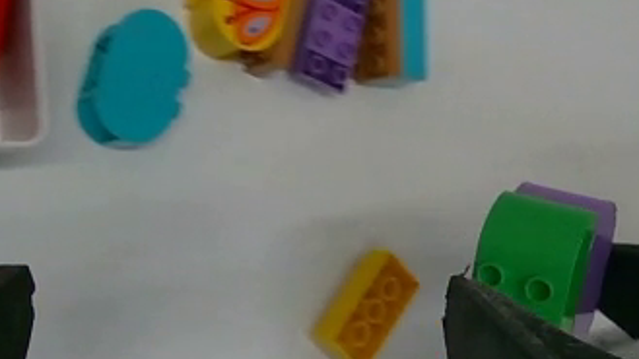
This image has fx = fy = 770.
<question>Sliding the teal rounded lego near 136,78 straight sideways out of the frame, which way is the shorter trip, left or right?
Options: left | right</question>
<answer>left</answer>
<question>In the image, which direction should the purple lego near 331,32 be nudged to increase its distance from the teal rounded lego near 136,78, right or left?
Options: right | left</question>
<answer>right</answer>
